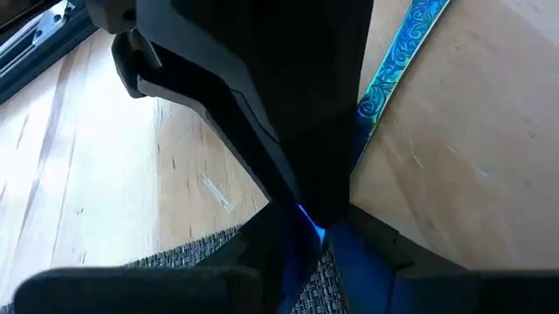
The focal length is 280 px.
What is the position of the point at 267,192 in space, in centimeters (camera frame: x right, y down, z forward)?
(-0.5, 1.2, 10.2)

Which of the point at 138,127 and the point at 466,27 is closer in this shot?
the point at 466,27

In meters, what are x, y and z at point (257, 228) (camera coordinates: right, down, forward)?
(-0.007, 0.019, 0.076)

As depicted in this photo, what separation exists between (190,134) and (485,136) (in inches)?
4.92

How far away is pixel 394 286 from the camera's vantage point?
0.055 m

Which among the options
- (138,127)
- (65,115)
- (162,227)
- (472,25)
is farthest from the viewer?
(65,115)

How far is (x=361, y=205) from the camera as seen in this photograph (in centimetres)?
9.4

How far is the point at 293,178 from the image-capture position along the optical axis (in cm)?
8.3

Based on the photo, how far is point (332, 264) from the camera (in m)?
0.092

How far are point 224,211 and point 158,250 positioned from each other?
38 mm

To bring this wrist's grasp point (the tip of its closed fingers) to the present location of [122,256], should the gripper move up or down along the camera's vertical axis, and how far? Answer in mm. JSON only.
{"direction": "down", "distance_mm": 29}

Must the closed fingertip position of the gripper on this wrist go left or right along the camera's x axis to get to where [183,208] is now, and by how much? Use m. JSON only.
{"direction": "left", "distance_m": 0.055}

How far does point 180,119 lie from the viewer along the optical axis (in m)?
0.156

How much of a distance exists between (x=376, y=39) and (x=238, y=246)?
0.099m

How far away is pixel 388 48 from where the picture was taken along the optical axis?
107mm

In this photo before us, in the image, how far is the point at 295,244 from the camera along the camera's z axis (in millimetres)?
91

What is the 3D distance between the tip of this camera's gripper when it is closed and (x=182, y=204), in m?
0.061

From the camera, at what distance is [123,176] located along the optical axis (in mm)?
162

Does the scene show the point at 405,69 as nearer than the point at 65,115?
Yes

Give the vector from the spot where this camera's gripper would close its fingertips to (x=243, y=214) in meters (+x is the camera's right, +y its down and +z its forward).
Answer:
(-0.026, 0.003, 0.003)

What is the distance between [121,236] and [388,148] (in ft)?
0.440

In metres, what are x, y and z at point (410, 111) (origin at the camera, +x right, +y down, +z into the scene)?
(0.044, -0.017, 0.098)

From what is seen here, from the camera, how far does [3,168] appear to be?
9.78 inches

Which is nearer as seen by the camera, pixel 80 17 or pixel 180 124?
pixel 180 124

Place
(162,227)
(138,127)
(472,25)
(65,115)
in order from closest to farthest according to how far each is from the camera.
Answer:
(472,25) → (162,227) → (138,127) → (65,115)

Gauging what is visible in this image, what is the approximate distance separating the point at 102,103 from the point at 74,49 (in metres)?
0.122

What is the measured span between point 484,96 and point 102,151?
0.204m
